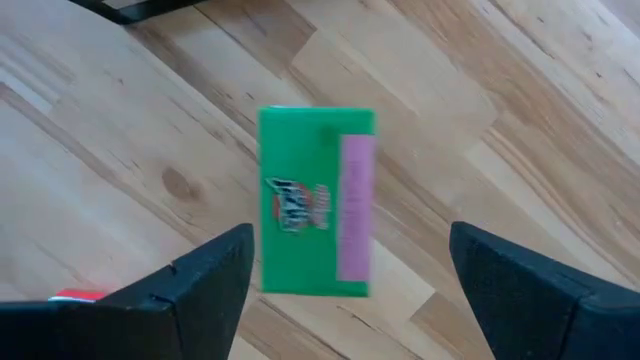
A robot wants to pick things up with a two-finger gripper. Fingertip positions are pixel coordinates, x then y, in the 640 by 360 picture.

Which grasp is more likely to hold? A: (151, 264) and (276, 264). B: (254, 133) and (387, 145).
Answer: B

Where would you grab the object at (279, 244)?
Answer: [[249, 192], [390, 192]]

